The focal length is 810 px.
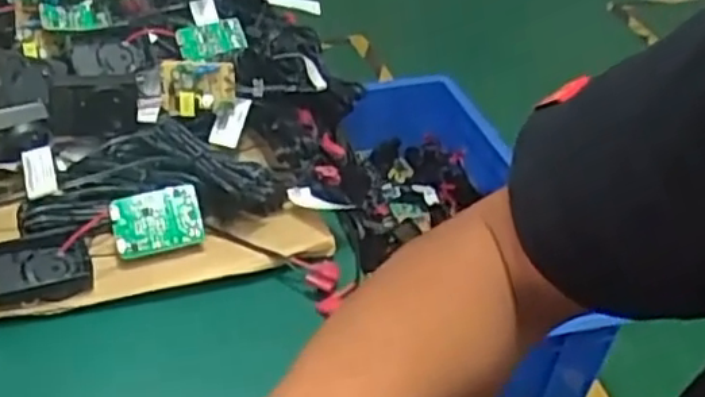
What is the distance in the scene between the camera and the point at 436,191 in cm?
132.6

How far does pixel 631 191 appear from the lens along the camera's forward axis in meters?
0.335

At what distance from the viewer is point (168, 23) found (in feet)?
1.944

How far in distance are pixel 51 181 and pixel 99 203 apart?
32mm

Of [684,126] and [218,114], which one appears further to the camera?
[218,114]

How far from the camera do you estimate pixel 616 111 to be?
36.5 centimetres

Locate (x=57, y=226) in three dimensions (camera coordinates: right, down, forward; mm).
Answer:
(-179, 18, 474)

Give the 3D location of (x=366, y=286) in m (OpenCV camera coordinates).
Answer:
(0.006, 0.044, 0.413)

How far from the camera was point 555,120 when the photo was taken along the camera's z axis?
1.321 feet

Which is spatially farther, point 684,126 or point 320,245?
point 320,245

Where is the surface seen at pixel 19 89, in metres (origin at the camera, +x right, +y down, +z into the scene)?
(-0.228, -0.074, 0.527)

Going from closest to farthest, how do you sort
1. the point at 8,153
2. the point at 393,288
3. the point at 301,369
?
the point at 301,369
the point at 393,288
the point at 8,153

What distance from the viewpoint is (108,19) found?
579 mm

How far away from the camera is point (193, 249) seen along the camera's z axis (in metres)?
0.481

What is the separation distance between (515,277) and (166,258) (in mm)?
199

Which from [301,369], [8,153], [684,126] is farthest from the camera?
[8,153]

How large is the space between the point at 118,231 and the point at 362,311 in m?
0.161

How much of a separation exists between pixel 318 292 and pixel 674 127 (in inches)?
8.61

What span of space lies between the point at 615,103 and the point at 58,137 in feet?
1.110

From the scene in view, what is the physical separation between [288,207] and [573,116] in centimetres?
19.6

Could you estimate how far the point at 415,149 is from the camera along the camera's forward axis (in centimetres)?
141.4

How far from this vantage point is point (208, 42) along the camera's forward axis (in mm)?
576

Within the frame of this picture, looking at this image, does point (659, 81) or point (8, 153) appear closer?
point (659, 81)
